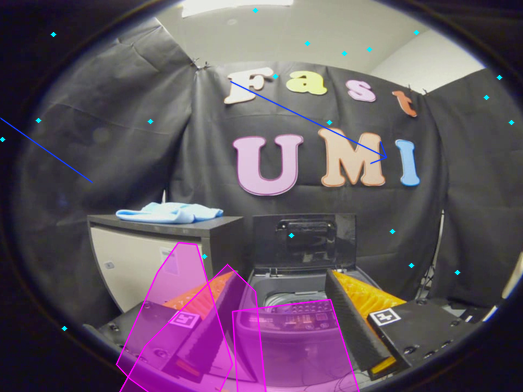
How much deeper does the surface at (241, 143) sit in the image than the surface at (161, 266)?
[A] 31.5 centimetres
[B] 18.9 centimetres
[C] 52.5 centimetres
[C] 52.5 centimetres

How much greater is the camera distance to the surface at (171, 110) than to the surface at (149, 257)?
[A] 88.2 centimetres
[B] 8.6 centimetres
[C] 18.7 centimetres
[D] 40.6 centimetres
[D] 40.6 centimetres

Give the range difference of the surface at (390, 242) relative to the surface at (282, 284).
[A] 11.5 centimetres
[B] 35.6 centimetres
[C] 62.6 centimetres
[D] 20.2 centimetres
[D] 20.2 centimetres

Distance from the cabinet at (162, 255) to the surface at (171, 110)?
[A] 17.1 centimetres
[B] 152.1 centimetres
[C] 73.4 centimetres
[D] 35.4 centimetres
[C] 73.4 centimetres

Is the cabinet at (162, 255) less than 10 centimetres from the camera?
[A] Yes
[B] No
[B] No

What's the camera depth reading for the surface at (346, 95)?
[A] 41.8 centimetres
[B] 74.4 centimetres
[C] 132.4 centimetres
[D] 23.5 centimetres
[B] 74.4 centimetres

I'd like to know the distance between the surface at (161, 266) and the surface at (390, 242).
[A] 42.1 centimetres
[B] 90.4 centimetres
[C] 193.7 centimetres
[B] 90.4 centimetres

